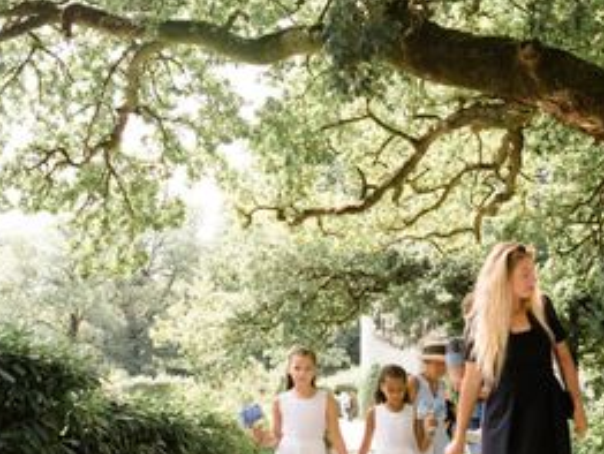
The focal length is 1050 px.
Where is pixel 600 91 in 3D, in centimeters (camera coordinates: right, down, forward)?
(245, -112, 849)

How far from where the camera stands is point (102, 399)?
11229 mm

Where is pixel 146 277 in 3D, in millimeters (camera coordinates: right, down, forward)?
(-8922, 2936, 61250)

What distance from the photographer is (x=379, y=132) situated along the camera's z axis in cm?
1776

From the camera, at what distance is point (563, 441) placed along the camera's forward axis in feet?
18.6

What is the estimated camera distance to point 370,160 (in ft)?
58.9

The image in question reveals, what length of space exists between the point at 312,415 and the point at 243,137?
782cm

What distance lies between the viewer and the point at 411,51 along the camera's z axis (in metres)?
8.91

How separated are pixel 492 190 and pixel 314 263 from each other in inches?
355

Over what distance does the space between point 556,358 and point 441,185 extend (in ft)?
38.9

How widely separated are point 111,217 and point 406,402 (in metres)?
8.32

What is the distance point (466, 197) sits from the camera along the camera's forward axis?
60.3ft

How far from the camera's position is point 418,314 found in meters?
24.0

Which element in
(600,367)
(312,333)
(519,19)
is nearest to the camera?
(519,19)

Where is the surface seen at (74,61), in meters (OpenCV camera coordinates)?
(-3.14, -2.30, 14.87)

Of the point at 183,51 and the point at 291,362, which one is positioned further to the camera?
the point at 183,51

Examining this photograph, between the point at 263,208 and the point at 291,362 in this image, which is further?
the point at 263,208

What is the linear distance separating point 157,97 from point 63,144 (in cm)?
149

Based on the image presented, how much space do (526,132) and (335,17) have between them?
27.9 ft

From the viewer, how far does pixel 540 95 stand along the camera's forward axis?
8.64 meters

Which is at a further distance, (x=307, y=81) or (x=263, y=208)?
(x=263, y=208)

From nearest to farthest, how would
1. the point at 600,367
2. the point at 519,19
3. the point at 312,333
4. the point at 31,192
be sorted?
the point at 519,19
the point at 31,192
the point at 600,367
the point at 312,333

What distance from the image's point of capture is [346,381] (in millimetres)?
49540
